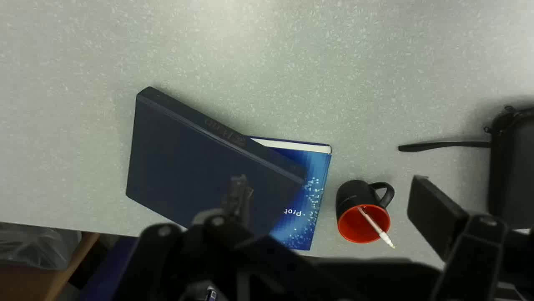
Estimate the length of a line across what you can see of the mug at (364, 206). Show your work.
Physical span: about 10.9 cm
Edge pixels: (361, 243), (366, 183)
Apparent span = sqrt((366 - 361)^2 + (243 - 183)^2) = 60 px
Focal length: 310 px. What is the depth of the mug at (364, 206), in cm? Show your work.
Depth = focal length * physical span / apparent span = 310 * 10.9 / 60 = 56.3 cm
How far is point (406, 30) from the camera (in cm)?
45.2
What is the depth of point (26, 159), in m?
0.62
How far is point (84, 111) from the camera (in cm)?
55.6
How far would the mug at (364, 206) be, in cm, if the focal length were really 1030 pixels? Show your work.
Depth = focal length * physical span / apparent span = 1030 * 10.9 / 60 = 187.1 cm
